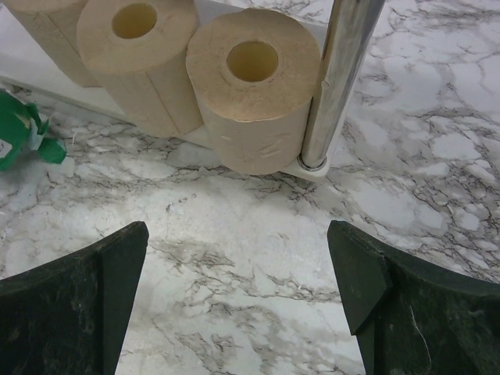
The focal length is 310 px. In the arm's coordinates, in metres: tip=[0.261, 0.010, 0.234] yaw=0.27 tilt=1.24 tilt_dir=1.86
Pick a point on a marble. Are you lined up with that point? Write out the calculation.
Marble: at (238, 297)
Spot straight below the gripper: (256, 272)
Offset right in the image ≈ -0.021 m
Offset up in the image ≈ -0.026 m
Image right, in the arm's axes = (cos(yaw), sin(yaw)) = (cos(0.27), sin(0.27)) = (0.964, 0.267)
Image up, in the arm's axes = (-sin(yaw), cos(yaw)) = (-0.267, 0.964)
Move = offset right × image right + offset up × image up = -0.021 × (0.964, 0.267) + (-0.026) × (-0.267, 0.964) = (-0.013, -0.031) m
New position = tip + move = (0.261, 0.010) + (-0.013, -0.031) = (0.248, -0.021) m
Distance to move = √((-0.013)² + (-0.031)²) = 0.034 m
Lined up (within 0.02 m)? 0.034 ≥ 0.02, so no
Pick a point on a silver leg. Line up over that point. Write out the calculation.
Silver leg: at (353, 19)
Spot straight below the gripper: (256, 272)
Offset right in the image ≈ 0.059 m
Offset up in the image ≈ 0.094 m
Image right, in the arm's axes = (cos(yaw), sin(yaw)) = (cos(0.27), sin(0.27)) = (0.964, 0.267)
Image up, in the arm's axes = (-sin(yaw), cos(yaw)) = (-0.267, 0.964)
Move = offset right × image right + offset up × image up = 0.059 × (0.964, 0.267) + 0.094 × (-0.267, 0.964) = (0.032, 0.106) m
New position = tip + move = (0.261, 0.010) + (0.032, 0.106) = (0.293, 0.116) m
Distance to move = √(0.032² + 0.106²) = 0.111 m
Lined up before moving (within 0.02 m)? 0.111 ≥ 0.02, so no
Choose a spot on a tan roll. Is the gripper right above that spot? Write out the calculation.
Tan roll: at (252, 62)
Spot straight below the gripper: (256, 272)
Offset right in the image ≈ 0.006 m
Offset up in the image ≈ 0.158 m
Image right, in the arm's axes = (cos(yaw), sin(yaw)) = (cos(0.27), sin(0.27)) = (0.964, 0.267)
Image up, in the arm's axes = (-sin(yaw), cos(yaw)) = (-0.267, 0.964)
Move = offset right × image right + offset up × image up = 0.006 × (0.964, 0.267) + 0.158 × (-0.267, 0.964) = (-0.036, 0.154) m
New position = tip + move = (0.261, 0.010) + (-0.036, 0.154) = (0.225, 0.164) m
Distance to move = √((-0.036)² + 0.154²) = 0.158 m
Lined up (within 0.02 m)? 0.158 ≥ 0.02, so no
